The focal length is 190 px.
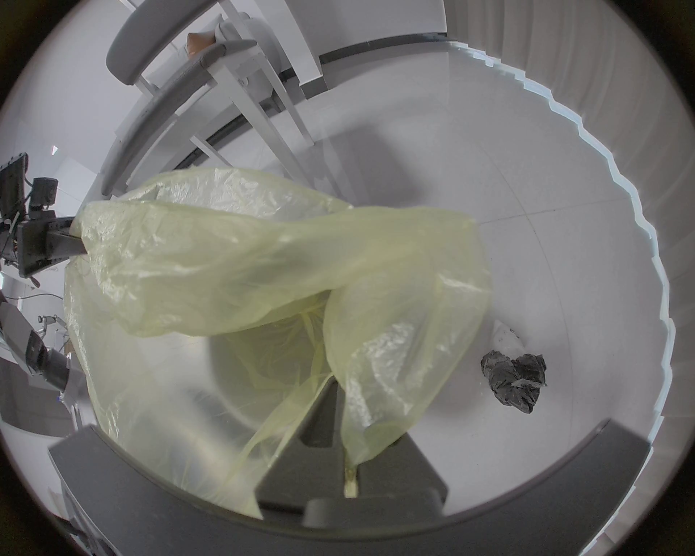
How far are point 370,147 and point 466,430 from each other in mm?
804

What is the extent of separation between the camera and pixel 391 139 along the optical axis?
1.713 ft

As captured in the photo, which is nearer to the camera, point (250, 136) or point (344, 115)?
point (344, 115)

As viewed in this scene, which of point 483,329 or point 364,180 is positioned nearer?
point 483,329

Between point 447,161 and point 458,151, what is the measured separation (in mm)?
65

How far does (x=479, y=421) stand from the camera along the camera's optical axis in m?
0.272

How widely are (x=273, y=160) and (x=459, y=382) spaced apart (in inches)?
37.99

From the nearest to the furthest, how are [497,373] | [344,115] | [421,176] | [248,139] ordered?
[497,373]
[421,176]
[344,115]
[248,139]

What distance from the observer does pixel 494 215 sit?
367 mm

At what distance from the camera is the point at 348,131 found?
594 millimetres

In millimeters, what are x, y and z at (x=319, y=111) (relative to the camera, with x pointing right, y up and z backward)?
(-130, 794, -707)

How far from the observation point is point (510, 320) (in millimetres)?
306

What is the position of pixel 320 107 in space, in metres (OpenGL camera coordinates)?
(-0.133, 0.839, -0.720)

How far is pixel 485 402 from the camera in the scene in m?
0.280

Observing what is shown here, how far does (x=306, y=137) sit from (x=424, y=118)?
1.428 feet

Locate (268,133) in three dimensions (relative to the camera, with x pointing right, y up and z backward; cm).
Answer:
(-13.3, 24.6, -25.4)

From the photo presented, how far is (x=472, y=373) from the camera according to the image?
305 mm

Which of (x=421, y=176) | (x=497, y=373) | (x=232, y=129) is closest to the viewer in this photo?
(x=497, y=373)

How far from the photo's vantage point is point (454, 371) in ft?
1.046

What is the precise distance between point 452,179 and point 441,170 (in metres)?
0.044

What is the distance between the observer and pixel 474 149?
1.397ft

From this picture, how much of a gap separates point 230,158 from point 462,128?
112.0cm

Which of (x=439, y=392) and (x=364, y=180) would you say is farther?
(x=364, y=180)
